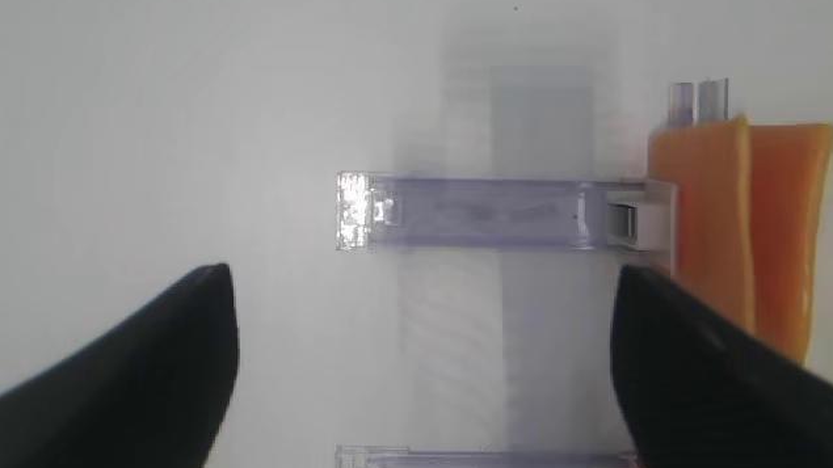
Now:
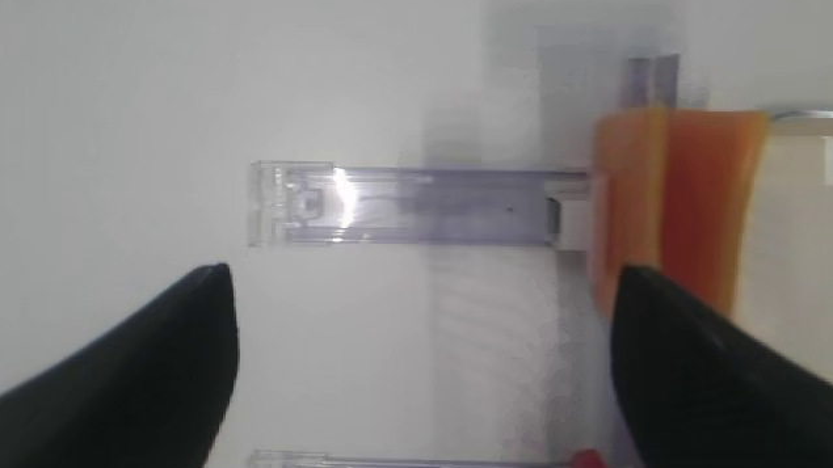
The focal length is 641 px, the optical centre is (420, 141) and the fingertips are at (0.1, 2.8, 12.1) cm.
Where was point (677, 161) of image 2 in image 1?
[759, 169]
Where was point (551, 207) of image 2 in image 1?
[619, 213]
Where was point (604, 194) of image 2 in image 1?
[677, 201]
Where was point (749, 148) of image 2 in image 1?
[819, 157]
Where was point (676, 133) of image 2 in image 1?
[757, 144]
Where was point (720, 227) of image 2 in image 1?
[803, 225]
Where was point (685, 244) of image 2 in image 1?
[768, 241]
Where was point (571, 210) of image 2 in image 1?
[647, 214]
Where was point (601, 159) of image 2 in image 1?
[664, 170]
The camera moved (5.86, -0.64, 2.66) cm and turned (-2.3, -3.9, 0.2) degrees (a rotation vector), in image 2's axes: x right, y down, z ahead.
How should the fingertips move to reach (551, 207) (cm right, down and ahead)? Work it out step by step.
Match in image 1: (619, 213)
Lens distortion: small
Corrected for the turn = (619, 213) rotated by (2.3, 3.9, -0.2) degrees = (667, 188)
Disparity in x = 667 − 551 = 116 px
Pixels from centre = 667 − 420 = 247 px
Depth = (focal length × move right − pixels from centre × move ahead) / disparity = (641 × 5.86 − 247 × 2.66) / 116 = (3756.26 − 657.02) / 116 = 3099.24 / 116 = 26.7 cm
Right of the camera = (x − centre x) × depth / focal length = (551 − 420) × 26.7 / 641 = 5.5 cm
Down from the camera = (y − centre y) × depth / focal length = (207 − 141) × 26.7 / 641 = 2.7 cm
From the fingertips = (right, down, depth) − fingertips = (5.5, 2.7, 26.7) − (0.1, 2.8, 12.1) = (5.4, -0.1, 14.6) cm
Between the fingers? no
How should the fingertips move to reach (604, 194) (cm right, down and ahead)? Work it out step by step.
Match in image 1: (677, 201)
Lens distortion: small
Corrected for the turn = (677, 201) rotated by (2.3, 3.9, -0.2) degrees = (728, 176)
Disparity in x = 728 − 604 = 124 px
Pixels from centre = 728 − 420 = 308 px
Depth = (focal length × move right − pixels from centre × move ahead) / disparity = (641 × 5.86 − 308 × 2.66) / 124 = (3756.26 − 819.28) / 124 = 2936.98 / 124 = 23.7 cm
Right of the camera = (x − centre x) × depth / focal length = (604 − 420) × 23.7 / 641 = 6.8 cm
Down from the camera = (y − centre y) × depth / focal length = (194 − 141) × 23.7 / 641 = 2.0 cm
From the fingertips = (right, down, depth) − fingertips = (6.8, 2.0, 23.7) − (0.1, 2.8, 12.1) = (6.7, -0.8, 11.6) cm
Between the fingers? no
